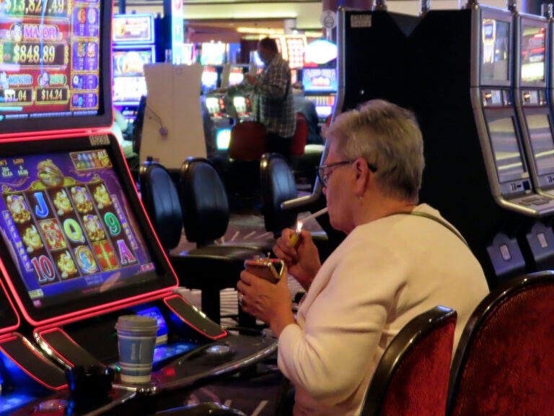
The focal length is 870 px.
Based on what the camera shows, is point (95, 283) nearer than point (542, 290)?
No

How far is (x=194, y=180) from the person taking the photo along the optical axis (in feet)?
13.3

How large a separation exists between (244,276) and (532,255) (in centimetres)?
343

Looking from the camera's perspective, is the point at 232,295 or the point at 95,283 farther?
the point at 232,295

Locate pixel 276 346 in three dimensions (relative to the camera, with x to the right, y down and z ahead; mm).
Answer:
(-1, 340, 2137)

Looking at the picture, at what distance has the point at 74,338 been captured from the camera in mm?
1976

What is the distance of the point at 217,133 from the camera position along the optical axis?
9.73 metres

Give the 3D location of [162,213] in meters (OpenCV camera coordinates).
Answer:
(-0.50, 0.02, 3.80)

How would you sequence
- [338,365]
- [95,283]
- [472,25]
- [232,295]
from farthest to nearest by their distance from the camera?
[232,295] > [472,25] > [95,283] > [338,365]

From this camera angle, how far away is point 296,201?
4.36 m

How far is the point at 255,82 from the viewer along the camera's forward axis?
8430 millimetres

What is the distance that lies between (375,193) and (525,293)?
368mm

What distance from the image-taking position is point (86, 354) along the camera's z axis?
1.84 meters

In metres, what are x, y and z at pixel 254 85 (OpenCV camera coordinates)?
(-0.22, -1.19, 8.48)

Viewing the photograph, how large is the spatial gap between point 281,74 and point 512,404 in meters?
6.87

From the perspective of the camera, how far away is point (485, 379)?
157 centimetres

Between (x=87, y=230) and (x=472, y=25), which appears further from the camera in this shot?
(x=472, y=25)

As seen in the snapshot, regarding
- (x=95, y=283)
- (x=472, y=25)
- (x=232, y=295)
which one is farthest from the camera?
(x=232, y=295)

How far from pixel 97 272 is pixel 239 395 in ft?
5.67

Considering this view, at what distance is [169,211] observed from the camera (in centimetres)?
386

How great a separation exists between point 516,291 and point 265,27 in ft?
64.3

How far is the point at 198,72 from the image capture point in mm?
8227

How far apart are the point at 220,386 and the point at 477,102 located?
6.11 feet
